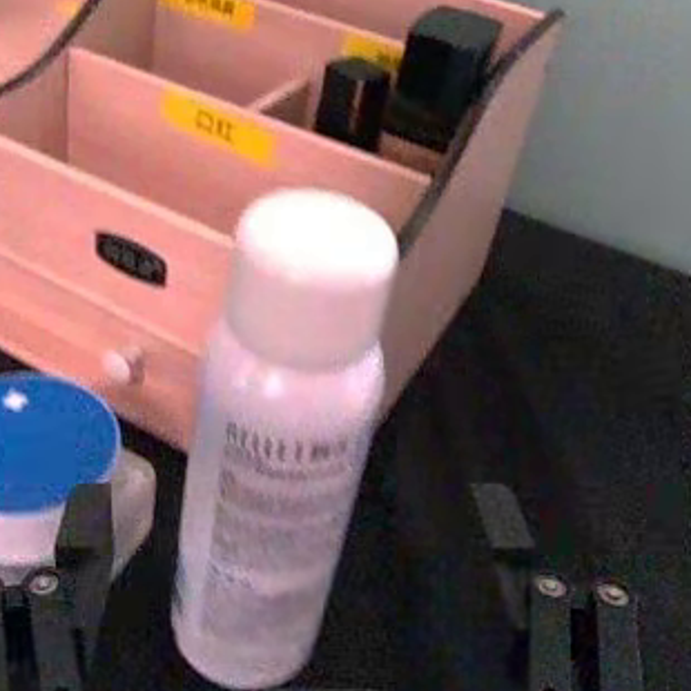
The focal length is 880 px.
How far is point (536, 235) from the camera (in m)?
0.478
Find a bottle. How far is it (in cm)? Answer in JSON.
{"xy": [290, 377], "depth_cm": 18.9}
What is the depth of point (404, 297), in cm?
29.7
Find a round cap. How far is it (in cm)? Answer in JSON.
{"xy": [315, 255], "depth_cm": 17.8}
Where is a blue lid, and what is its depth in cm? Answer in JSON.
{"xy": [23, 435], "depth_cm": 24.7}
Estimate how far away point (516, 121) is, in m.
0.358
